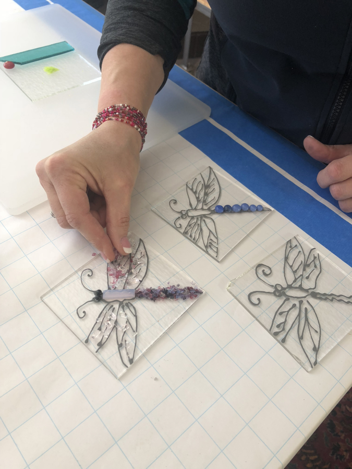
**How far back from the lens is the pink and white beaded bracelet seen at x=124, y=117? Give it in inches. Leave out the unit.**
19.4

